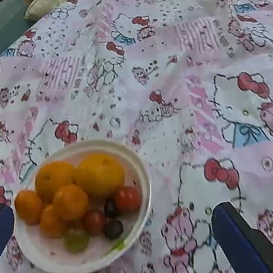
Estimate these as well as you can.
- Give the depth of pixel (192, 71) relative to the camera. Report lengths in mm. Return JSON.
- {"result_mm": 400}
- From this vantage point, how far off is the bowl at (146, 185), in mm? Return JSON.
- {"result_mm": 286}
- Which has the larger distance to the camera, pixel (181, 191) or pixel (14, 44)? Return JSON.
- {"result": "pixel (14, 44)"}
- Find the distance between pixel (120, 164) and the camera. Report lengths in mm. Return JSON.
- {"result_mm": 314}
- Please report the distance between the lens and pixel (107, 252). Report lengths in mm. Return JSON.
- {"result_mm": 249}
- Of pixel (181, 229) and pixel (103, 161), which has the smaller depth? Return JSON.
- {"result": "pixel (181, 229)"}
- Estimate how far the bowl at (146, 185) lies from pixel (120, 164) in the physical scene. Report lengths in mm. Return JSON.
- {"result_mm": 49}
